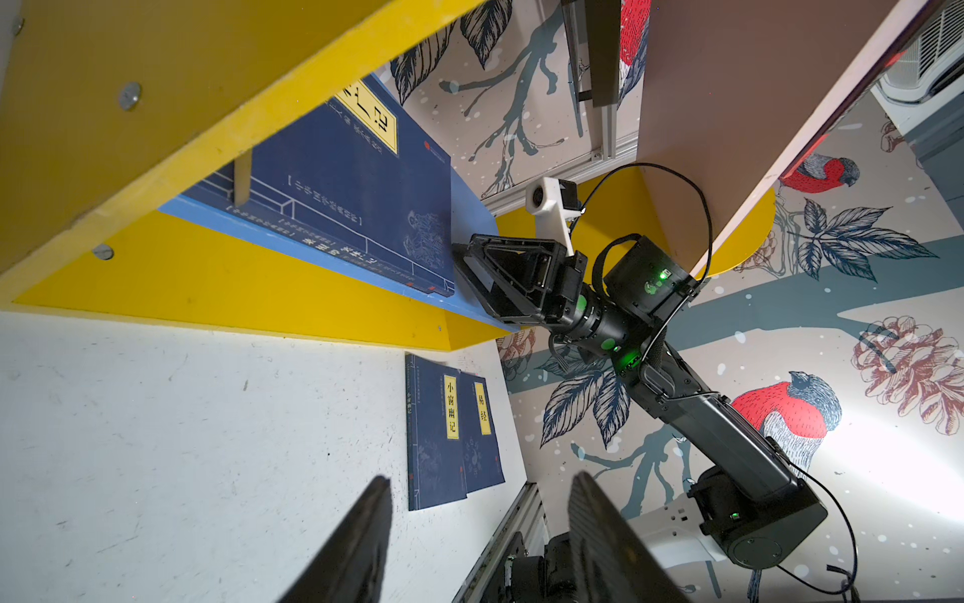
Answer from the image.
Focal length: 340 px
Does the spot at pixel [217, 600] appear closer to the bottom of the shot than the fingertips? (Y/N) Y.
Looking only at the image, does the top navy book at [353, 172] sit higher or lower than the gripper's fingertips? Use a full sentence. In the image, the top navy book at [353, 172] appears higher than the gripper's fingertips.
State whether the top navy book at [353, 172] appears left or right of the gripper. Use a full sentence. The lateral correction needed for the top navy book at [353, 172] is to the left.
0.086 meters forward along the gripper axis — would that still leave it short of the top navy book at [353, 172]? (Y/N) Y
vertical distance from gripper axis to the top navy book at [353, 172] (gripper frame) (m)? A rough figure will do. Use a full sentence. The vertical component of the top navy book at [353, 172]'s offset from the gripper axis, in the wrist image, is 0.06 meters up.
